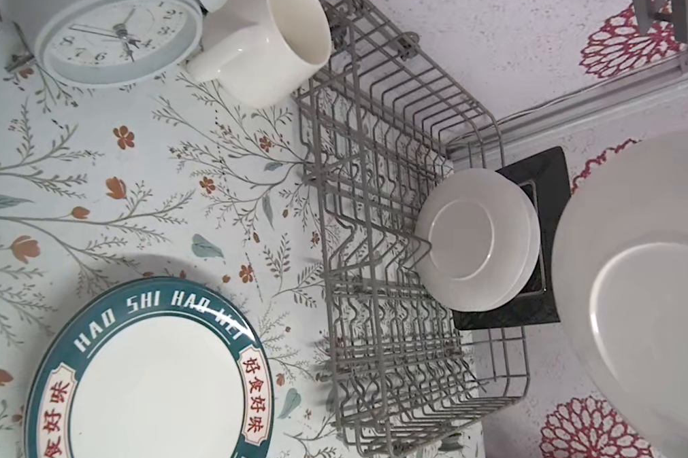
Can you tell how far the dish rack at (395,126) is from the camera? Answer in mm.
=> ~636 mm.
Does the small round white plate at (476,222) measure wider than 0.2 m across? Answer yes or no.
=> No.
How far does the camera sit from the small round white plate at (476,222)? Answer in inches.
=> ~23.4 in.
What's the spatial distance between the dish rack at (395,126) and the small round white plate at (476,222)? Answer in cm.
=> ~17.4 cm.
